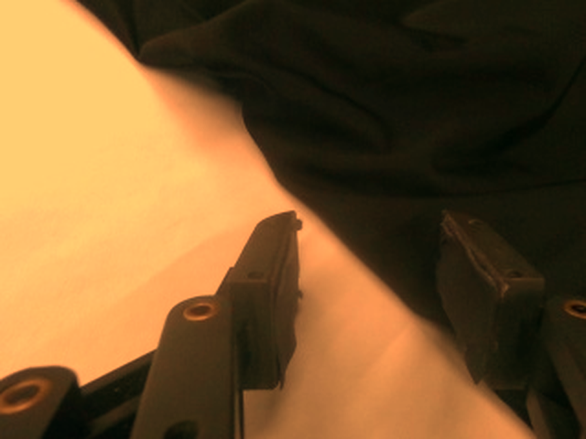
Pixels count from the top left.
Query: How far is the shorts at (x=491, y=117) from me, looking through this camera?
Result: About 12.9cm
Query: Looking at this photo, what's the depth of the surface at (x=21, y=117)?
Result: About 13.1cm
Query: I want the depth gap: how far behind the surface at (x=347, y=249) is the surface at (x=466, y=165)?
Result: About 2.3cm
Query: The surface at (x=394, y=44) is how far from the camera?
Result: About 13.2cm
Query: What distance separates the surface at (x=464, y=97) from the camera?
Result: About 13.1cm
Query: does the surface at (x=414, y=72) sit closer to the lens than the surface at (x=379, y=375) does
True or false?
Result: False
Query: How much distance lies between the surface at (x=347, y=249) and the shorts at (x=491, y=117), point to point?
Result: About 7.4cm
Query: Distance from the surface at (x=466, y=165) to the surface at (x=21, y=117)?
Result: About 14.0cm
